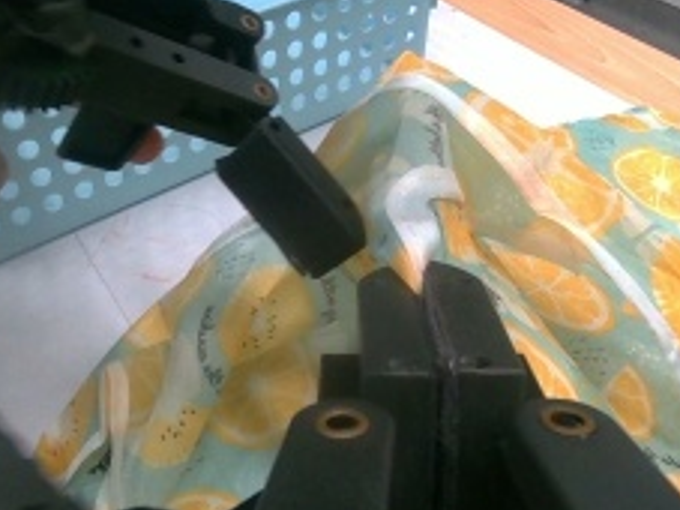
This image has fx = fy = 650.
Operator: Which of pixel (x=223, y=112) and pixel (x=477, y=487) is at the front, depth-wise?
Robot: Pixel (x=477, y=487)
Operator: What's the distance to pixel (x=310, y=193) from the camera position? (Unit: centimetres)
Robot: 16.3 centimeters
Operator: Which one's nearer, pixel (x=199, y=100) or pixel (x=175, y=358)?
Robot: Pixel (x=199, y=100)
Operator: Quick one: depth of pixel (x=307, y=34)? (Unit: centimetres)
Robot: 32.6 centimeters
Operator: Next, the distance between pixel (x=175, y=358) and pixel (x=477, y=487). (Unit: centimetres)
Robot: 16.0 centimeters
